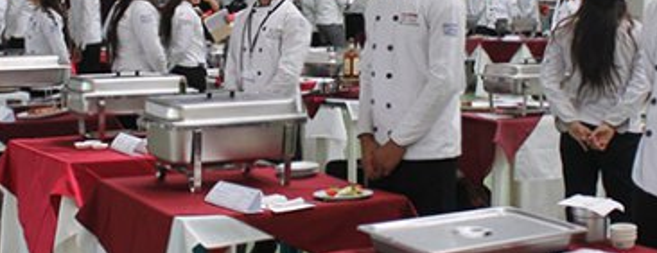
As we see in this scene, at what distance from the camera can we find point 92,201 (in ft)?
10.6

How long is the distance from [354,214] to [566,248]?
672 mm

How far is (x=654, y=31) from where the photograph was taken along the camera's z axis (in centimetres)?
267

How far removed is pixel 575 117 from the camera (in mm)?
3975

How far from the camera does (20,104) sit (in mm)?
4802

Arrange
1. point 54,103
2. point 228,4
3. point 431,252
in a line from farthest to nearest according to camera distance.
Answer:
point 228,4
point 54,103
point 431,252

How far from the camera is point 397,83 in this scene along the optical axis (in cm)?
320

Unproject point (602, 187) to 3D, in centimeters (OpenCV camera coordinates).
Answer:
(96, 21, 433)

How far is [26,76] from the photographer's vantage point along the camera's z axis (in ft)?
15.8

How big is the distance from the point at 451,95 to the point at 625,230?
0.88 m

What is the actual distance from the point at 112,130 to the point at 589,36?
1.67 meters

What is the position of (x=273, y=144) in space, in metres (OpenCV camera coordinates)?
(-0.14, 0.04, 3.09)

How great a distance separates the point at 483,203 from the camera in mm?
4894

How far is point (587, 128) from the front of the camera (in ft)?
13.0

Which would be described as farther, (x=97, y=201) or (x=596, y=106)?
(x=596, y=106)

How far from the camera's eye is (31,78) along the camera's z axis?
190 inches

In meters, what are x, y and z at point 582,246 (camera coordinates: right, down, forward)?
(0.49, 0.23, 2.38)

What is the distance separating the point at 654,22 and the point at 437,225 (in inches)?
29.2

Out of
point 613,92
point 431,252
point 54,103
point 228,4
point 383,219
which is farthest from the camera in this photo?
point 228,4

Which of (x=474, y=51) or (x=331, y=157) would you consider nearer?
(x=331, y=157)

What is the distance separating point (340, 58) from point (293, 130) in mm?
3218

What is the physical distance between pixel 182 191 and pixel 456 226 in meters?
0.95

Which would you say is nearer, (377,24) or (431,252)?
(431,252)
